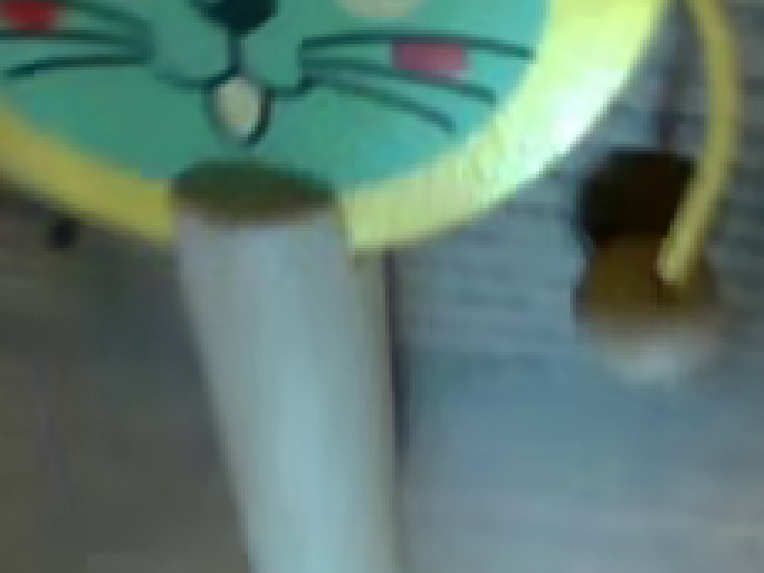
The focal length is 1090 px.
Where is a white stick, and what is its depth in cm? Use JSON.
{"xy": [286, 306], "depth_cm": 8.0}
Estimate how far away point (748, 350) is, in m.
0.101
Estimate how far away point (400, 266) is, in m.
0.095
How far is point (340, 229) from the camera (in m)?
0.076
